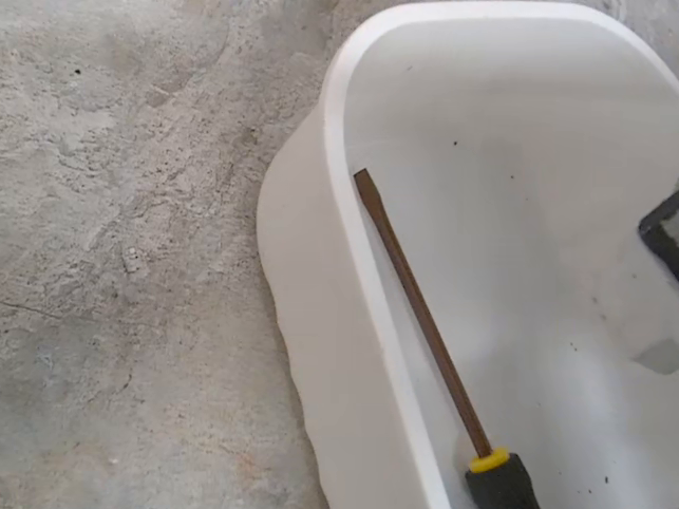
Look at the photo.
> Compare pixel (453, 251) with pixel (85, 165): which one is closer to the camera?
pixel (85, 165)
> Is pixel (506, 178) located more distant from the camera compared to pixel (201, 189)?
yep
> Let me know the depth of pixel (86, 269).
about 19.3 cm
